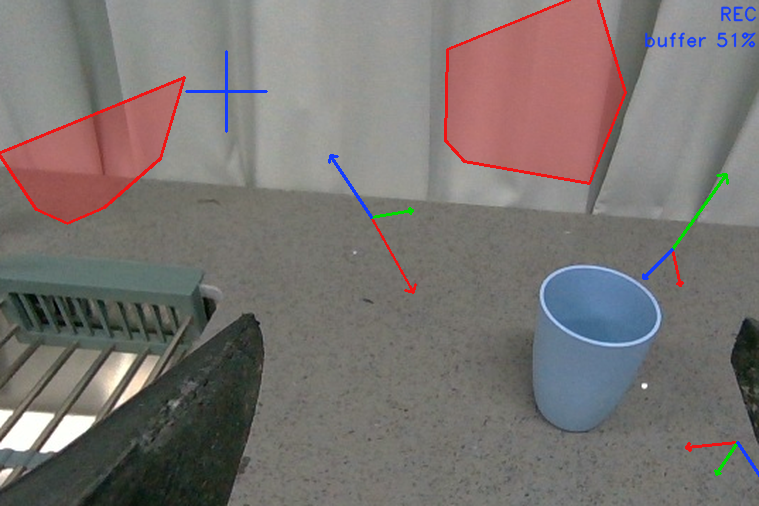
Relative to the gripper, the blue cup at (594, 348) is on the right.
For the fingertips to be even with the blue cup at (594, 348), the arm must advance 18.3 centimeters.
